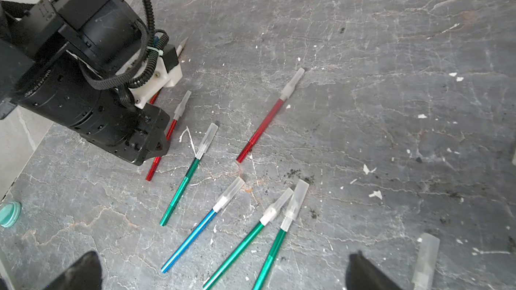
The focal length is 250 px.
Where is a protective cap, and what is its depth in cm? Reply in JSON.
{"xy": [238, 183], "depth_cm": 29.8}
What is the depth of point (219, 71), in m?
0.394
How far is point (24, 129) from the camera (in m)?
0.573
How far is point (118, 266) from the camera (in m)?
0.332
